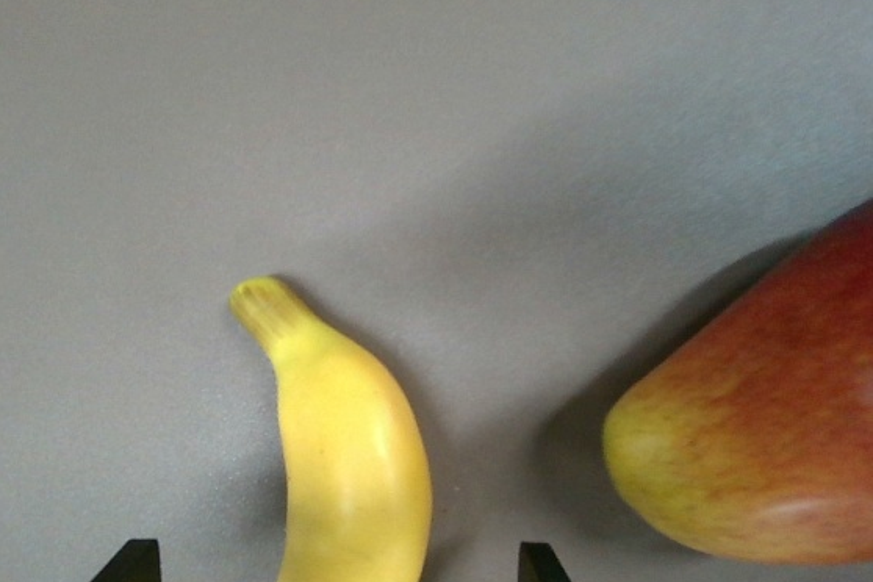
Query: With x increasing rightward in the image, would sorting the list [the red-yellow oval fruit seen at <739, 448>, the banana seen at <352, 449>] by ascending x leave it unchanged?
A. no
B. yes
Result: A
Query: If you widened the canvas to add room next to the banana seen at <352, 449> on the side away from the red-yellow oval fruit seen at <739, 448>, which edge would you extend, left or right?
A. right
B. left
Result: B
